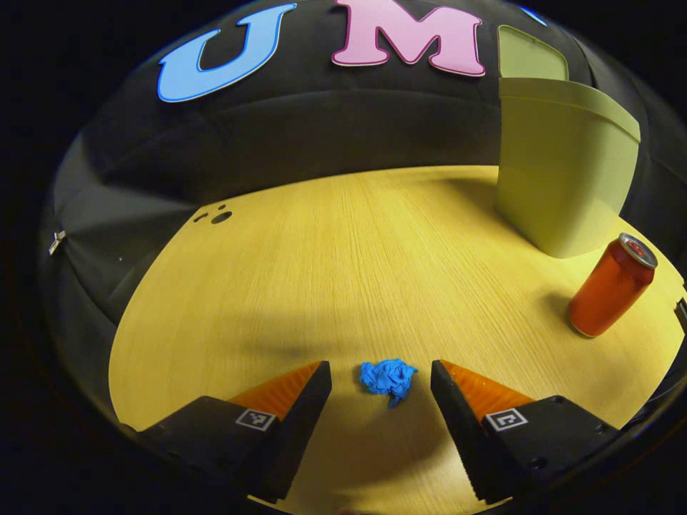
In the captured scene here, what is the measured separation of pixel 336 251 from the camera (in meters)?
0.305

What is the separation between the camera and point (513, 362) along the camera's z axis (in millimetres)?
140

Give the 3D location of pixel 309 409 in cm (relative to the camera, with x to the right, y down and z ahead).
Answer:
(-2.2, 9.2, 9.8)

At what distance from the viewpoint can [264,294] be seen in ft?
0.857

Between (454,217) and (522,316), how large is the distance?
21.4 centimetres

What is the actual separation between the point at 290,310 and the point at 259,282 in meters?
0.071

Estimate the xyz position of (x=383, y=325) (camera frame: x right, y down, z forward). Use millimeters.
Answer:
(36, 73, 204)

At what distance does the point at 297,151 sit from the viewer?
45.7cm

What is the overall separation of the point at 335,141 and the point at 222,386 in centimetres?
51.8

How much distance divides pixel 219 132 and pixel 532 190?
0.597 m

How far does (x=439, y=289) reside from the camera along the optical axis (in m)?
0.227

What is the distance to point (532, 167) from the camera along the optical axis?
0.703 ft

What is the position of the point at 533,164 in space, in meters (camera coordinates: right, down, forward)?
(0.253, -0.153, 0.208)

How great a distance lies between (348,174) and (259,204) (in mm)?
225

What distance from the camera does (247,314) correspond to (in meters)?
0.239

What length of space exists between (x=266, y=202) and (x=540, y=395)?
1.852 ft

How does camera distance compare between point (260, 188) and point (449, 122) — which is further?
point (260, 188)

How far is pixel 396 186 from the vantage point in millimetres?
446

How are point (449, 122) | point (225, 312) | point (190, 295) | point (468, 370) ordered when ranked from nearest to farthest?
point (468, 370)
point (225, 312)
point (190, 295)
point (449, 122)

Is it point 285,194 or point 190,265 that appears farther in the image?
point 285,194

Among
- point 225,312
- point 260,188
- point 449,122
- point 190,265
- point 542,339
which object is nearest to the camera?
point 542,339

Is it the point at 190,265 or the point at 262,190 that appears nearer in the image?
the point at 190,265

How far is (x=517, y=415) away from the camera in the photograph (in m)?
0.051
